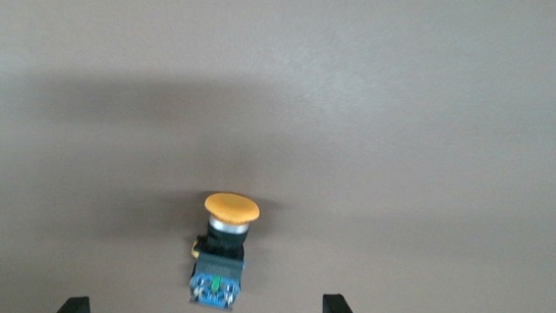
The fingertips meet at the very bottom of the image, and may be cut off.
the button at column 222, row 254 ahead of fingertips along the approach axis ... 110 millimeters
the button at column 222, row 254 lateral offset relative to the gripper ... Right 5 millimeters
